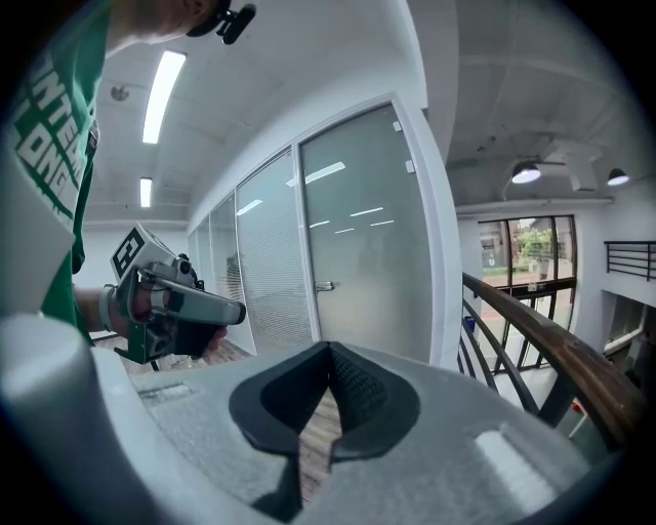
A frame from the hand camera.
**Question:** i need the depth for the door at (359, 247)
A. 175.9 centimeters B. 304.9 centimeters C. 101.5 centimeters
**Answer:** C

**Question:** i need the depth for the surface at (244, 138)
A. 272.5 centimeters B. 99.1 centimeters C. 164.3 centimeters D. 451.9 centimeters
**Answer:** C

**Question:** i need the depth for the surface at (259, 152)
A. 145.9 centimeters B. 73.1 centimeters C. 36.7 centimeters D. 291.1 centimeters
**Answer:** A

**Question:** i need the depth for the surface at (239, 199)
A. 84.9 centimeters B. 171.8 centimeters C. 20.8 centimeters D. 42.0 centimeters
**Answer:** B

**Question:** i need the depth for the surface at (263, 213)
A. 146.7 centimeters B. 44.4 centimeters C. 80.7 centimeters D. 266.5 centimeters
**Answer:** A

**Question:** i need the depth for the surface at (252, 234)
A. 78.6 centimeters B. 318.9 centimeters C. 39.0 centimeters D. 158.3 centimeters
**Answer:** D

